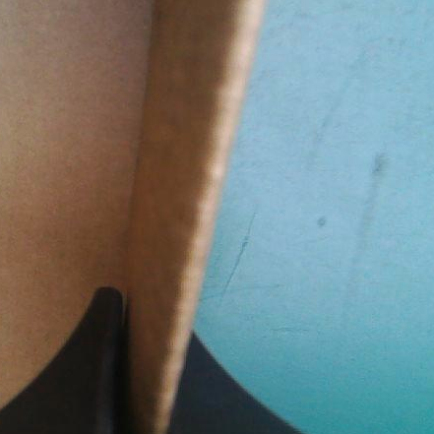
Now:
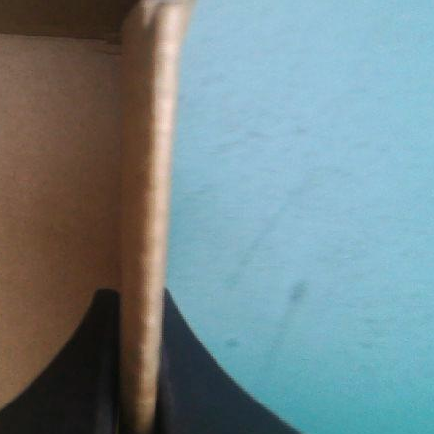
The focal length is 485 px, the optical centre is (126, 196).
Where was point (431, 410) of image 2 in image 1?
out of view
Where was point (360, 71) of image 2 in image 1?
out of view
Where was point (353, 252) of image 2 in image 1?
[427, 115]
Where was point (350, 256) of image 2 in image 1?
[425, 120]
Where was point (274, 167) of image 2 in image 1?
[331, 43]
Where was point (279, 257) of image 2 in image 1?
[352, 131]
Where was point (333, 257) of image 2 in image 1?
[407, 123]
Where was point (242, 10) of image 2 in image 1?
out of view
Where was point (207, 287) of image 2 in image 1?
[284, 172]
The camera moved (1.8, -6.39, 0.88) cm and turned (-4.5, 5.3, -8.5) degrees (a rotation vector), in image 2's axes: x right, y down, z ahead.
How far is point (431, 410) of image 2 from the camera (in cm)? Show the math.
Match in image 1: out of view, so can't triangulate
Depth by eye ≈ 24.8 cm
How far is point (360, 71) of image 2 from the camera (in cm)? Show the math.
Match in image 1: out of view, so can't triangulate
Depth by eye ≈ 22.3 cm
